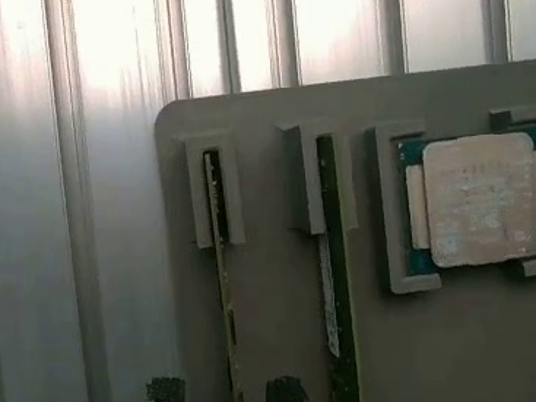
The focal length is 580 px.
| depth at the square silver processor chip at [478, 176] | 19 centimeters. |
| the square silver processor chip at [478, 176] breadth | 4 centimeters. |
